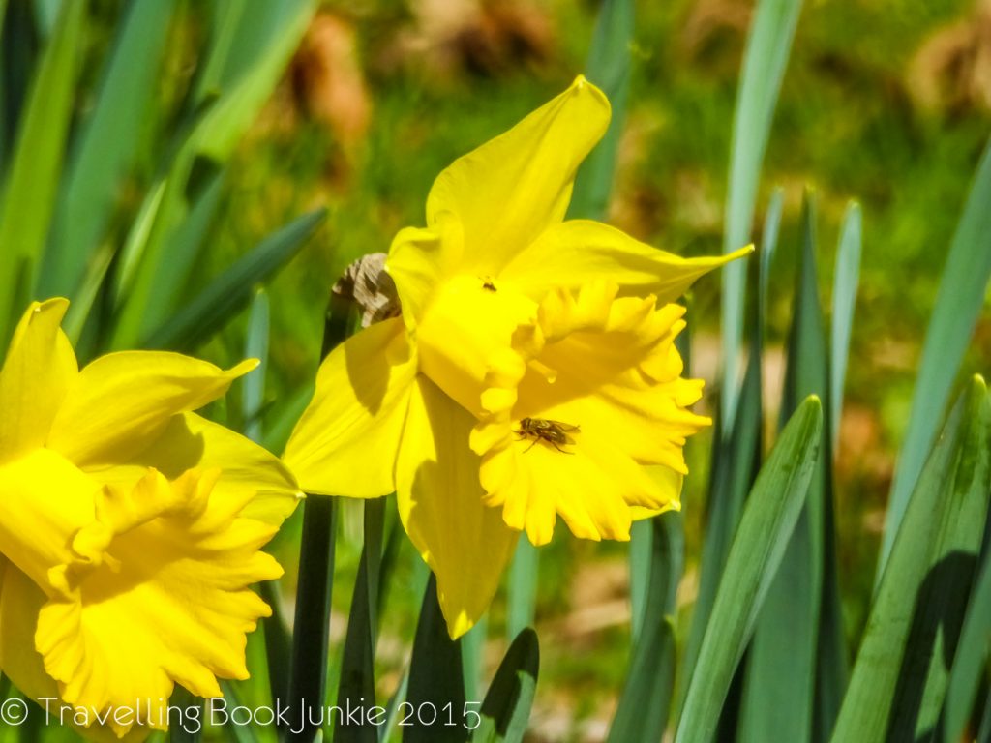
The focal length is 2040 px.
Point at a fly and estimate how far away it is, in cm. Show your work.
Location: (546, 431)
Edges: (517, 430), (579, 430)
Size in pixels = 579 - 517 = 62 px
True size ~ 1.0 cm
Distance = focal length * true size / size in pixels = 2040 * 1.0 / 62 = 32.9 cm
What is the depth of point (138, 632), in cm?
31.0
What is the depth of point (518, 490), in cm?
31.4
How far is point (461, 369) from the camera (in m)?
0.325
